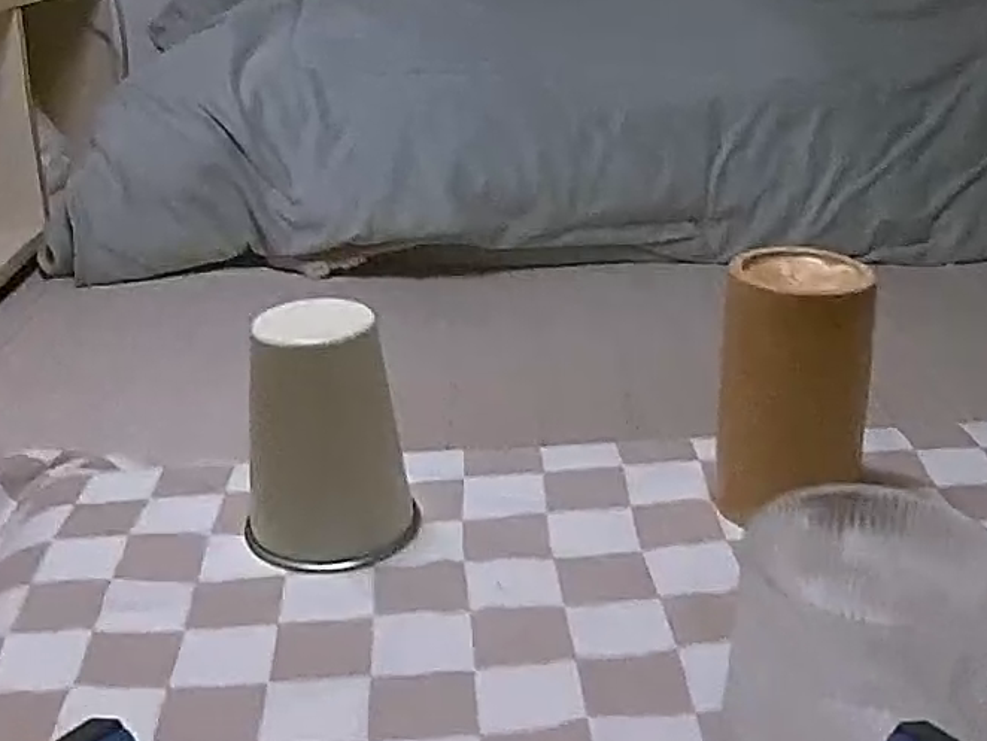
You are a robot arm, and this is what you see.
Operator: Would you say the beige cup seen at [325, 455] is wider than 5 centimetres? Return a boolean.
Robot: True
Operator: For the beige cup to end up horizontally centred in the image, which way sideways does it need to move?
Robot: Right.
